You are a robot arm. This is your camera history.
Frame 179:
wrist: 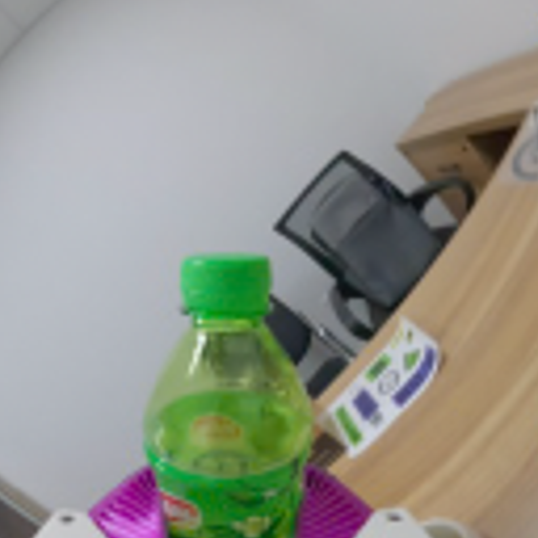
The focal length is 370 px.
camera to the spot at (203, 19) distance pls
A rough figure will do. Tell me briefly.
1.5 m from the camera.
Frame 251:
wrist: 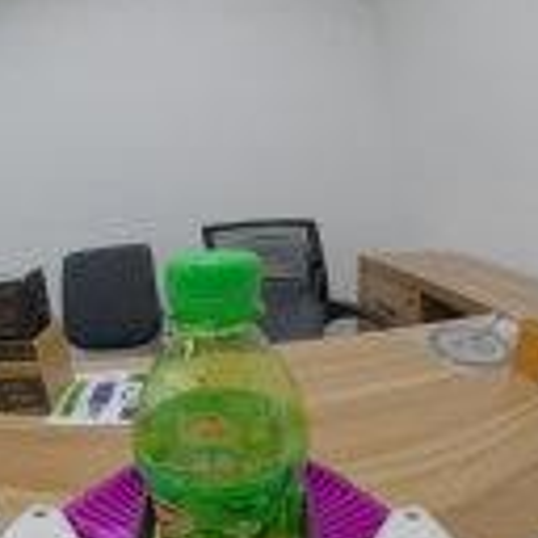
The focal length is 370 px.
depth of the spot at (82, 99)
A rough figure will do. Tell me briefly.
About 1.4 m.
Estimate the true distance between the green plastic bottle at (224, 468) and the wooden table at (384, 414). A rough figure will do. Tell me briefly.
Roughly 0.3 m.
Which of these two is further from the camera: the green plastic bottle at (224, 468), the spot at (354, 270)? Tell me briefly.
The spot at (354, 270) is further away.
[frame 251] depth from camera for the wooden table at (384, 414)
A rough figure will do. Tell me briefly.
I'd estimate 0.4 m.
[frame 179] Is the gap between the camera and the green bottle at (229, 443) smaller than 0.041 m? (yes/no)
no
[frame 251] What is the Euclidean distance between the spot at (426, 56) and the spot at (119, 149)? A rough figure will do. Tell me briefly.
1.5 m
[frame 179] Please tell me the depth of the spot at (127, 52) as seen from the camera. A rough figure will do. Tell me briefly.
It's roughly 1.5 m from the lens.
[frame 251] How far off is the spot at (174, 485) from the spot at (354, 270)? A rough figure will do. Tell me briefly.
It comes to 1.8 m.
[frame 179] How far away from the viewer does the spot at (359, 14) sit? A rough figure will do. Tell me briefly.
Looks like 1.4 m.
